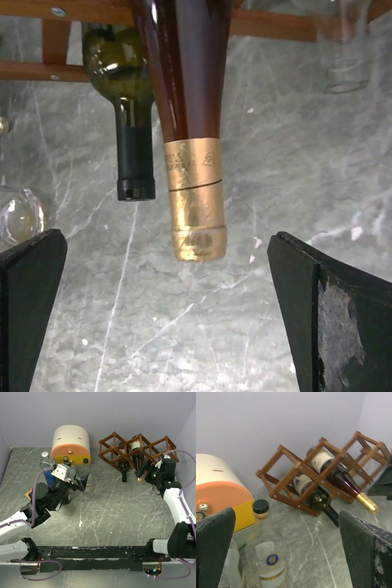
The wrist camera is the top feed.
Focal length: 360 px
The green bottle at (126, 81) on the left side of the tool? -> yes
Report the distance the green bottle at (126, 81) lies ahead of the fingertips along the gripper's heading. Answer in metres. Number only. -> 0.150
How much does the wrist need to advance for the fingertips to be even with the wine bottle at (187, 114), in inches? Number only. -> 2.4
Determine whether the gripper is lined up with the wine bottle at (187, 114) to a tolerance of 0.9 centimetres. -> no
